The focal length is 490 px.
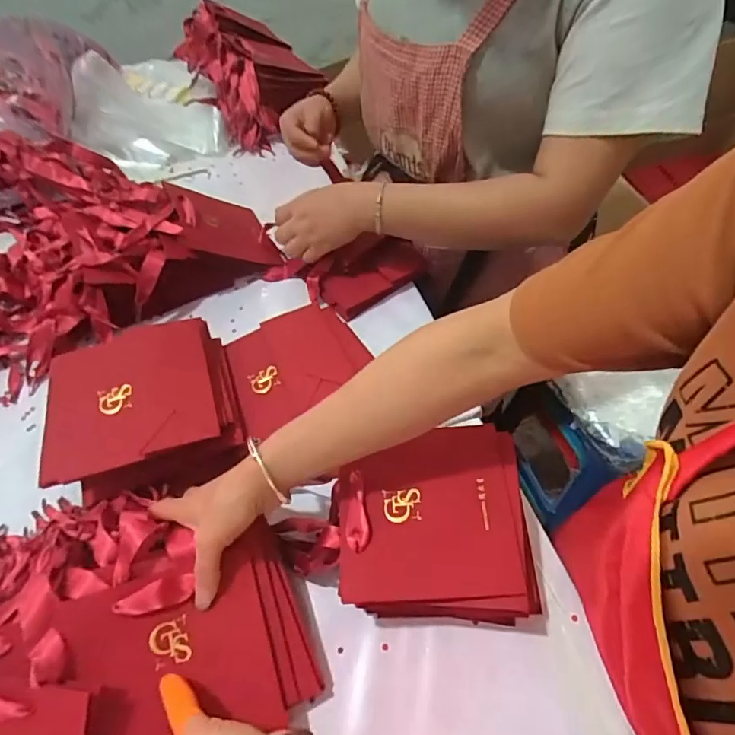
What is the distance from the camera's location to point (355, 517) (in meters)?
0.396

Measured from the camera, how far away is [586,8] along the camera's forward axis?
0.446 meters

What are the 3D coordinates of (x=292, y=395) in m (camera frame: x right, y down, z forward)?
(-0.076, 0.028, 0.499)

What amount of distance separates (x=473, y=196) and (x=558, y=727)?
1.615 feet

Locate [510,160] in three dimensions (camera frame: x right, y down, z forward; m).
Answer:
(0.170, -0.246, 0.583)

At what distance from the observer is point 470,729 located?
38.7cm

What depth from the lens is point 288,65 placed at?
0.849 m

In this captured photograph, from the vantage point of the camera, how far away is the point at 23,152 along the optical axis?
0.675 meters

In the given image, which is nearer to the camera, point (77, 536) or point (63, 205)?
point (77, 536)

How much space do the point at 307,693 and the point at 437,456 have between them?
0.687ft

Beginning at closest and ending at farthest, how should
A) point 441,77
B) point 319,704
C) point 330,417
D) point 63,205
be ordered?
point 330,417 < point 319,704 < point 441,77 < point 63,205

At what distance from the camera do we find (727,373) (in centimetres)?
19.7

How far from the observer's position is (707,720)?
0.604ft

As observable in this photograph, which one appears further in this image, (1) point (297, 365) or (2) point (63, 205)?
(2) point (63, 205)

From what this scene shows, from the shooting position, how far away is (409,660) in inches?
16.23

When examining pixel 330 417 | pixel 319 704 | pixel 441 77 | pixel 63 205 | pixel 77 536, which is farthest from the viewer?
pixel 63 205

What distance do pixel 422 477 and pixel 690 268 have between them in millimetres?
260

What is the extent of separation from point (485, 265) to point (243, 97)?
1.672 feet

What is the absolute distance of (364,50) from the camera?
1.959 feet

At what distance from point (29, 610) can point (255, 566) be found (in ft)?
0.512

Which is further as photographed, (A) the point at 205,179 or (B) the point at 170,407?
(A) the point at 205,179

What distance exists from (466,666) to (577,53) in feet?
1.831

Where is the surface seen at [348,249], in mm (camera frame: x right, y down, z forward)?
(-23, -144, 599)
